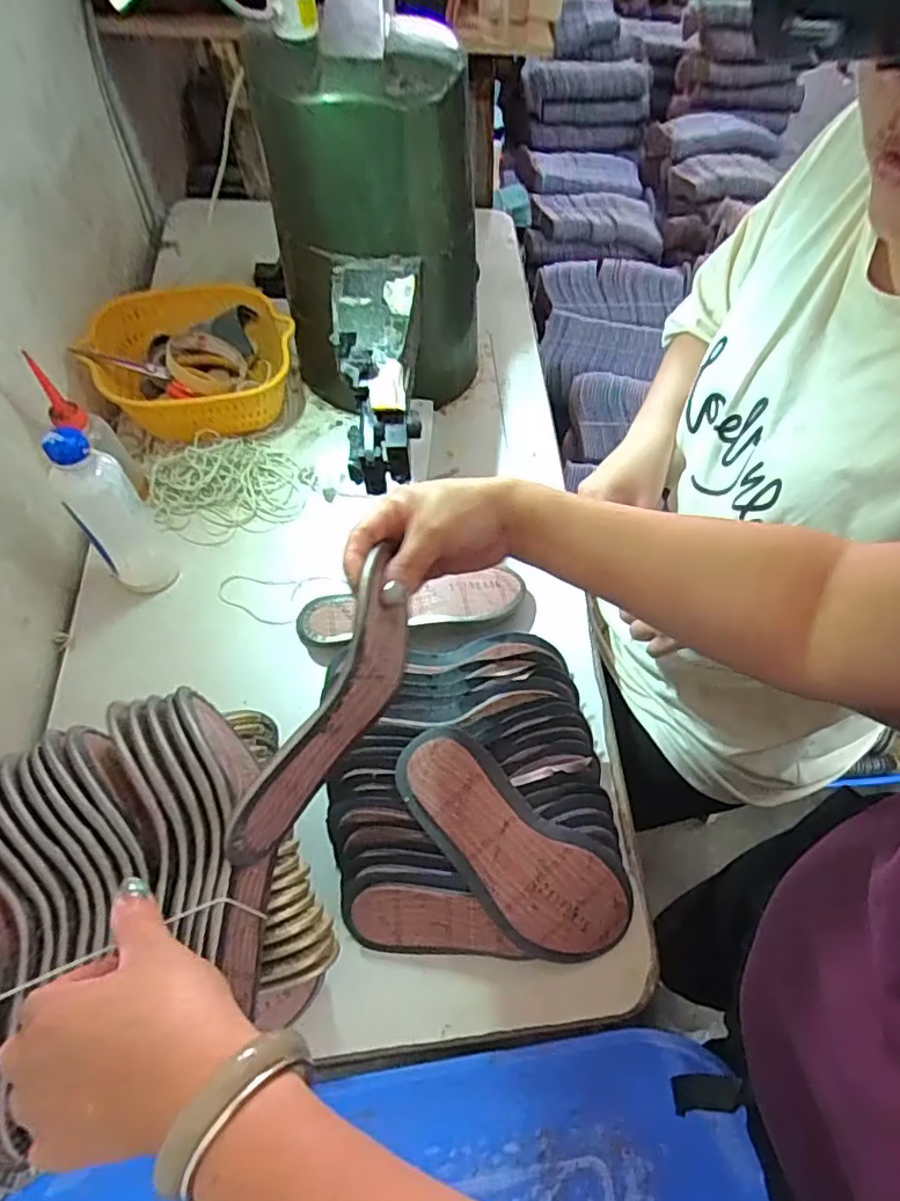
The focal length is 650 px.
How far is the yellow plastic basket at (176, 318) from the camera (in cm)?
76.6
